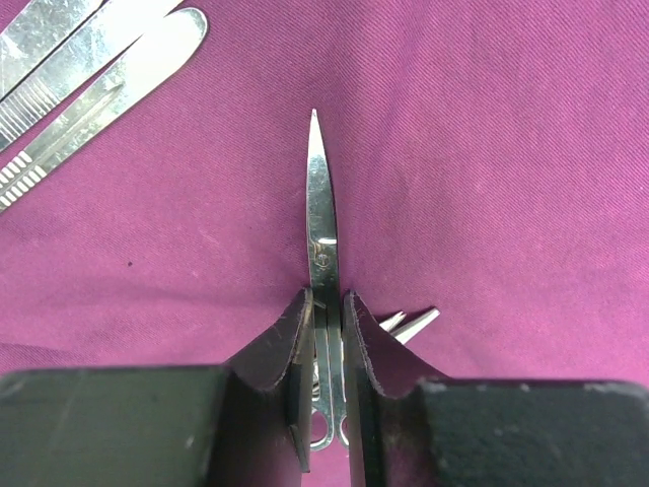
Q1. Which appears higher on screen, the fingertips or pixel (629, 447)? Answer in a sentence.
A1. In the photo, the fingertips appear higher than pixel (629, 447).

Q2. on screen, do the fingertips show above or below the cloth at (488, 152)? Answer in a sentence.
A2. The fingertips appear below the cloth at (488, 152) in the photo.

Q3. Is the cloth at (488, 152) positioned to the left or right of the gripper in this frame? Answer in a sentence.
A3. To grasp the cloth at (488, 152), the jaws have to slide right.

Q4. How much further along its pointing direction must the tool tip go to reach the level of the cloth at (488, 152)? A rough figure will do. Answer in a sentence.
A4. Projected onto the approach axis, the distance from the fingertips to the cloth at (488, 152) comes to 2 cm.

